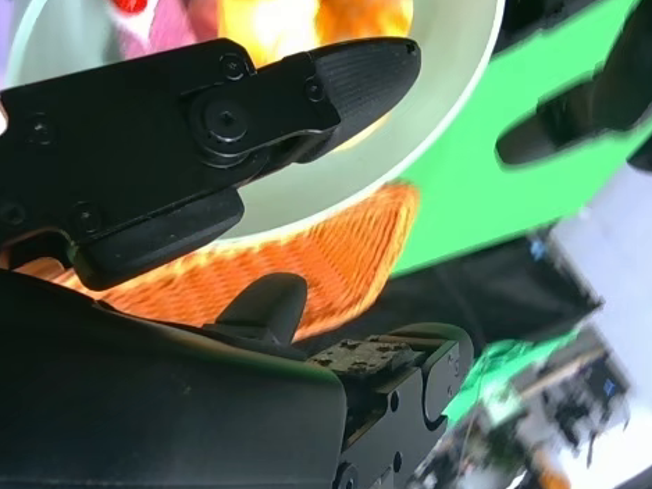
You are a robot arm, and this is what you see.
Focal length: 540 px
(1) Work out whether the spot at 49,96 or the spot at 327,135 is the more distant one.
Solution: the spot at 327,135
(2) Which of these two is further from the camera: the spot at 296,188, the spot at 207,191?
Solution: the spot at 296,188
(3) From this vantage point, how far off is the spot at 382,424?
Solution: 9.8 centimetres
